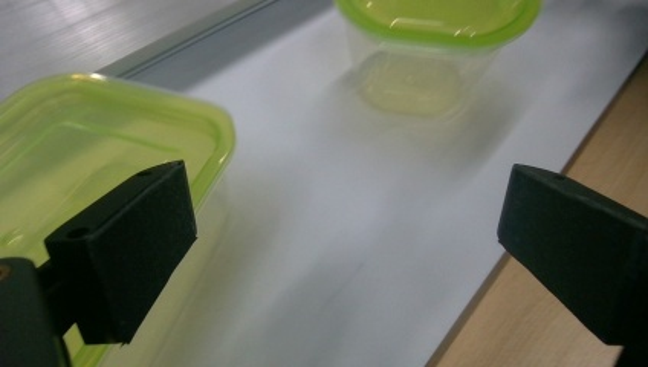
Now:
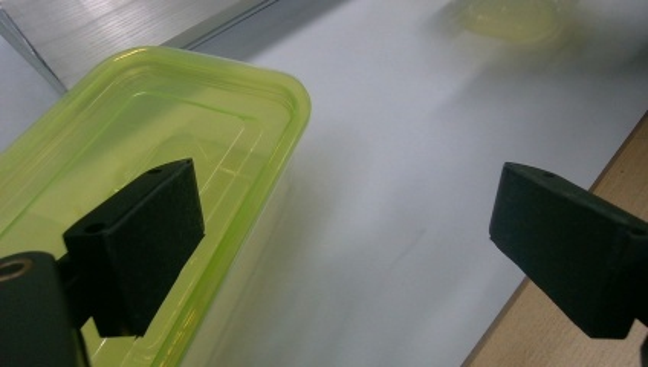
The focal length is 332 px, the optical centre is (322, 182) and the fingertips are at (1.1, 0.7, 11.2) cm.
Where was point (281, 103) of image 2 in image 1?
[208, 133]
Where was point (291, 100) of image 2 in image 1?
[217, 130]
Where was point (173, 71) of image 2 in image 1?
[102, 100]
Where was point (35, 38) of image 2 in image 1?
out of view
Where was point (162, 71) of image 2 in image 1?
[88, 101]
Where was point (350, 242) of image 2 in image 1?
[286, 276]
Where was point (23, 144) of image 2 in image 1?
out of view
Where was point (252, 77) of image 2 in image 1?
[181, 107]
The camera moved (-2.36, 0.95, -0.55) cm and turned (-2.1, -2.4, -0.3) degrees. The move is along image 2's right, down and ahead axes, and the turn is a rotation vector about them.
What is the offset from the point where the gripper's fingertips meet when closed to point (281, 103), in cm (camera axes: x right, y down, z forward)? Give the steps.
In image 1: (208, 133)
Lens distortion: small
Corrected for the turn = (208, 133) rotated by (2.1, 2.4, 0.3) degrees = (223, 121)
Shift in x = 223 - 281 = -58 px
Pixels from centre = 223 - 322 = -99 px
Depth = (focal length * move right - pixels from centre * move ahead) / shift = (332 * (-2.36) - (-99) * (-0.55)) / (-58) = (-783.52 - 54.45) / (-58) = -837.97 / (-58) = 14.4 cm
Right of the camera = (x - centre x) * depth / focal length = (281 - 322) * 14.4 / 332 = -1.8 cm
Down from the camera = (y - centre y) * depth / focal length = (103 - 182) * 14.4 / 332 = -3.4 cm
From the fingertips = (right, down, depth) - fingertips = (-1.8, -3.4, 14.4) - (1.1, 0.7, 11.2) = (-2.9, -4.1, 3.2) cm
Is that point where the fingertips would close? no
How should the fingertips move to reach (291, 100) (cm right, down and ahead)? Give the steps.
In image 1: (217, 130)
Lens distortion: small
Corrected for the turn = (217, 130) rotated by (2.1, 2.4, 0.3) degrees = (232, 118)
Shift in x = 232 - 291 = -59 px
Pixels from centre = 232 - 322 = -90 px
Depth = (focal length * move right - pixels from centre * move ahead) / shift = (332 * (-2.36) - (-90) * (-0.55)) / (-59) = (-783.52 - 49.5) / (-59) = -833.02 / (-59) = 14.1 cm
Right of the camera = (x - centre x) * depth / focal length = (291 - 322) * 14.1 / 332 = -1.3 cm
Down from the camera = (y - centre y) * depth / focal length = (100 - 182) * 14.1 / 332 = -3.5 cm
From the fingertips = (right, down, depth) - fingertips = (-1.3, -3.5, 14.1) - (1.1, 0.7, 11.2) = (-2.4, -4.2, 2.9) cm
Is that point where the fingertips would close? no
